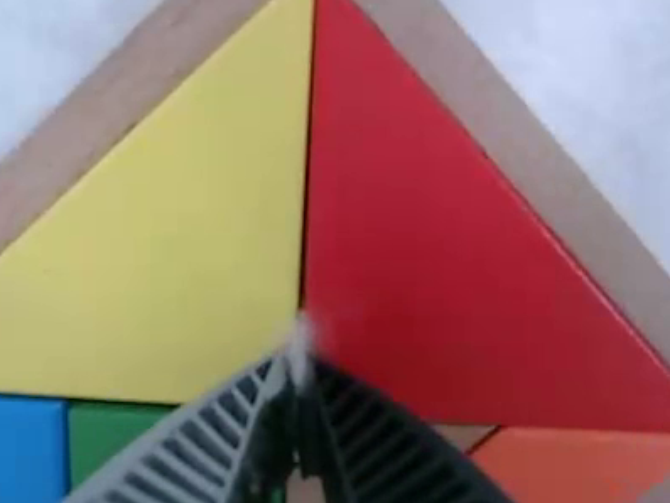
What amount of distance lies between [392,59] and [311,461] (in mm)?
62

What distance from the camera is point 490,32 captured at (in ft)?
0.393

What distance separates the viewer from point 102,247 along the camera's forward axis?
0.121 meters

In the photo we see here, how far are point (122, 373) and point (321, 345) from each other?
1.30 inches

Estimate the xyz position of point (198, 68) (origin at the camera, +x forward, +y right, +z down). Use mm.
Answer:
(114, -21, -28)

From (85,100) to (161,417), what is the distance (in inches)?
2.06

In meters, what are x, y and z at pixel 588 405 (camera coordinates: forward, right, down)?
(0.126, 0.042, 0.025)

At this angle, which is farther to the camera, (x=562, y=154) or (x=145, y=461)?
(x=562, y=154)

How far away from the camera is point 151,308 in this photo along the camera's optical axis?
0.404 feet

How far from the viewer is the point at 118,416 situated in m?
0.126

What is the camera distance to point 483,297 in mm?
122

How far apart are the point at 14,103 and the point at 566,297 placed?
0.309ft

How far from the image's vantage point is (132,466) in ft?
0.316

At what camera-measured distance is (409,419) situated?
0.350ft

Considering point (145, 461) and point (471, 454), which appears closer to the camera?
point (145, 461)

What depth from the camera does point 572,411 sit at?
0.415ft

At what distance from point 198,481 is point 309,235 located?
42 mm

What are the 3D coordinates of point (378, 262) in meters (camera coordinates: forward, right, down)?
(0.121, 0.007, 0.002)

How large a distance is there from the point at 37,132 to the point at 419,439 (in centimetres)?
7.4

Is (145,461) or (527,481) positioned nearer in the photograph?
(145,461)

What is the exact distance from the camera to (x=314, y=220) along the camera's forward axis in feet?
0.392
